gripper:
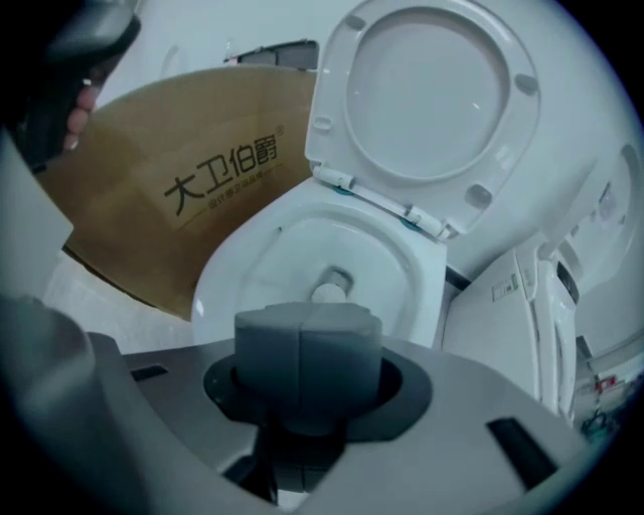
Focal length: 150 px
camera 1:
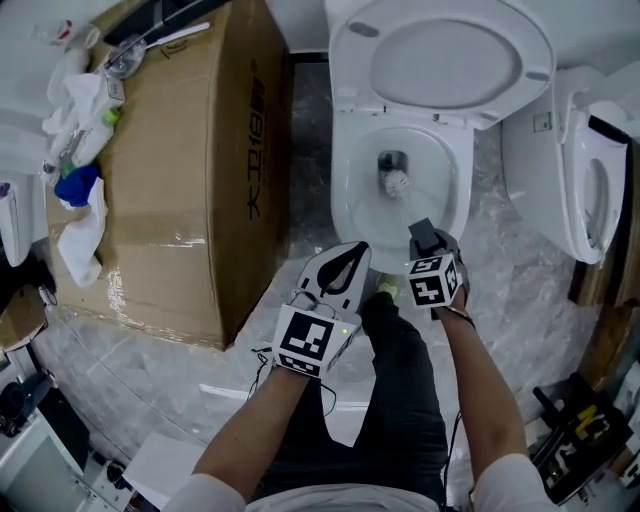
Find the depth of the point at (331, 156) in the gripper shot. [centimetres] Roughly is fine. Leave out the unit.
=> 27
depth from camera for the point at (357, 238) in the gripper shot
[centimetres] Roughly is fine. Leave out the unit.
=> 36
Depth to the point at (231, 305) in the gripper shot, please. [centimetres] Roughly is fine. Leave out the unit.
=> 21
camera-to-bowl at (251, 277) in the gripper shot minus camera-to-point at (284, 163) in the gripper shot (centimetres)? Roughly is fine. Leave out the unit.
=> -21
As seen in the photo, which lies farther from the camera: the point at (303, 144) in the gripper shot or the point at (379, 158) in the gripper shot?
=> point at (303, 144) in the gripper shot
